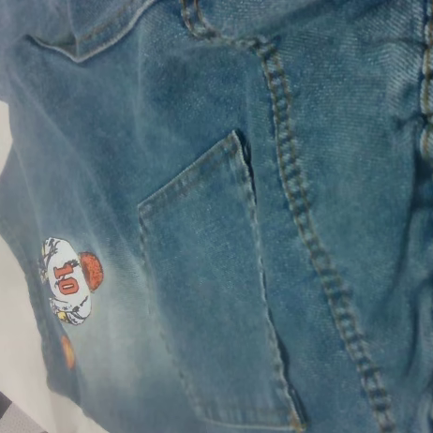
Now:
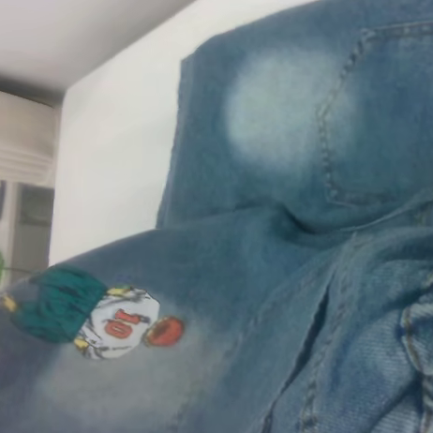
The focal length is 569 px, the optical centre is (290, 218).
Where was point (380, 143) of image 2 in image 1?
out of view
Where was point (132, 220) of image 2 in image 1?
out of view
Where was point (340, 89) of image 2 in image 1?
out of view
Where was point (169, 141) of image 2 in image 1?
out of view
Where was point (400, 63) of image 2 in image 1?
out of view
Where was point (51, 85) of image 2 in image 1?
out of view
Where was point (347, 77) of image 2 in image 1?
out of view
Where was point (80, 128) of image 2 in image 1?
out of view
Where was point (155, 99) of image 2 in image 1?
out of view
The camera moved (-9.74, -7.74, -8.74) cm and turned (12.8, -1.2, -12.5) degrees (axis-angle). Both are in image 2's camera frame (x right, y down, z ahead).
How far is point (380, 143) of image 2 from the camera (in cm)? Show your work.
Match in image 1: out of view, so can't triangulate
Estimated depth ≈ 37.7 cm
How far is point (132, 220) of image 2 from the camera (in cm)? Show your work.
Match in image 1: out of view, so can't triangulate
Estimated depth ≈ 69.9 cm
